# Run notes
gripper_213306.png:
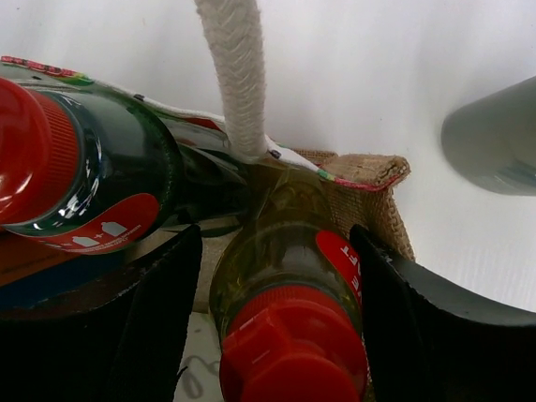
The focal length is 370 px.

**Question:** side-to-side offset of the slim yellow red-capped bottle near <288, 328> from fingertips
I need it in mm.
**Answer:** 5 mm to the right

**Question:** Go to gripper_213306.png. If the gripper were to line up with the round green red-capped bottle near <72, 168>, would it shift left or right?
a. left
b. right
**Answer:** a.

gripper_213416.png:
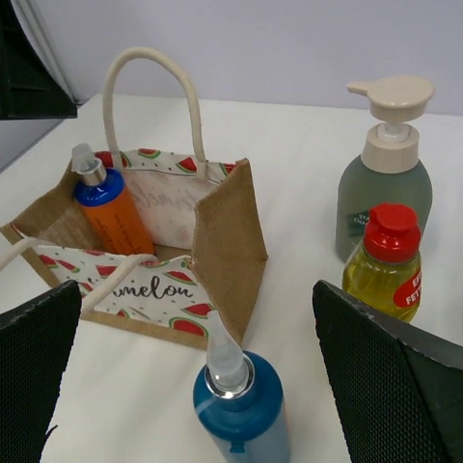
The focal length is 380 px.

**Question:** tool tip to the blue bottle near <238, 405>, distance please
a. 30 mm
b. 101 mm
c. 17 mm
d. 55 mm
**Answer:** b.

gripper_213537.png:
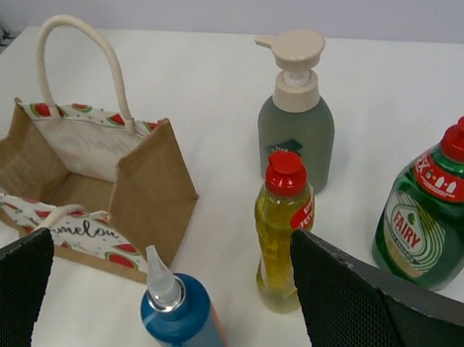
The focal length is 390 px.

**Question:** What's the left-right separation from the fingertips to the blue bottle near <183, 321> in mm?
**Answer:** 7 mm to the right

